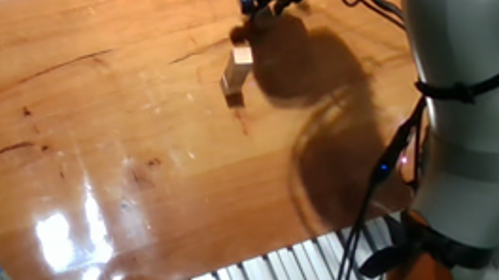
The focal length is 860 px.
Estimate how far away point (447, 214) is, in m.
0.949
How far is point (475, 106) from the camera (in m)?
0.899
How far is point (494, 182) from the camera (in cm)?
92.1
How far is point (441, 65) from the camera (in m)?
0.893
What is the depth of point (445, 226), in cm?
94.9
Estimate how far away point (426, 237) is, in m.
0.964
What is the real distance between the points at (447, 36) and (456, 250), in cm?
24.5
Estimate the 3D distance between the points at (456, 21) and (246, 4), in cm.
66.2
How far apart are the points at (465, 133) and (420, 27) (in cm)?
12.9
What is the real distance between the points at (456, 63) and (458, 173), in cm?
13.3
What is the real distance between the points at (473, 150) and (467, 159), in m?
0.013
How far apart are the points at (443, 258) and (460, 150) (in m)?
0.123
